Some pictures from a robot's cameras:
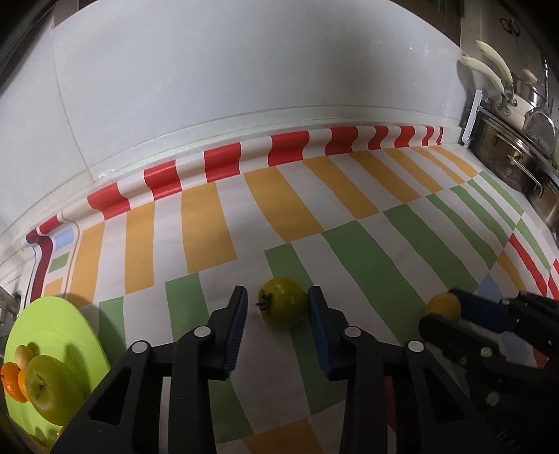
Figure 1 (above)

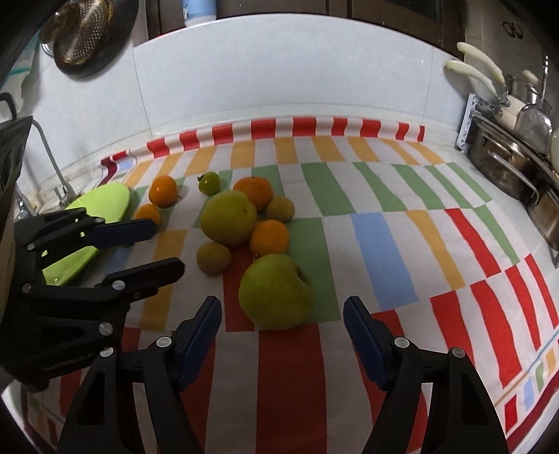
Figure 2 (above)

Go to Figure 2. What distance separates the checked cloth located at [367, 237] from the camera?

19.6cm.

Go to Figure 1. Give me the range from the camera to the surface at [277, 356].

10.9cm.

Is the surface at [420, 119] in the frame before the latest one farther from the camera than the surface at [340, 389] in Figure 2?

Yep.

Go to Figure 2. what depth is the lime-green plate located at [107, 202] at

24.9cm.

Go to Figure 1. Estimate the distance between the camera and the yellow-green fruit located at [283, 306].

11.0cm.

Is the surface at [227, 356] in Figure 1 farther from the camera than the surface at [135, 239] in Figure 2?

Nope.

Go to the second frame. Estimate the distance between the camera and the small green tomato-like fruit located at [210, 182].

24.0cm.

